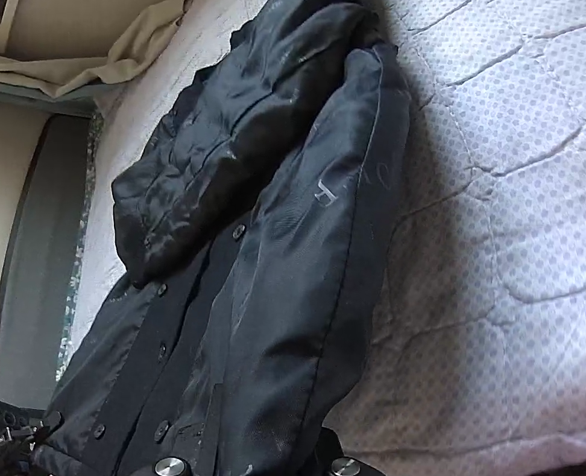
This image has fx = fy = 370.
### Give me the depth of the point at (381, 205). I need it in centimetres. Tell me briefly.
Estimated at 13cm.

### How much distance lies between the point at (35, 191) and the point at (20, 251), point to point? I need it in centimetres. Tell me briefly.
It comes to 22cm.

### Between the point at (20, 251) and the point at (513, 147), which is nearer the lens? Tell me briefly.
The point at (513, 147) sits closer.

### Is the point at (35, 191) nearer to the point the photo was taken from than the point at (278, 103)? Write 1 for yes and 0 for no.
0

### What's the distance from my viewpoint to the point at (97, 177)? I need it in centimetres. Tell me briefly.
Looks like 107cm.

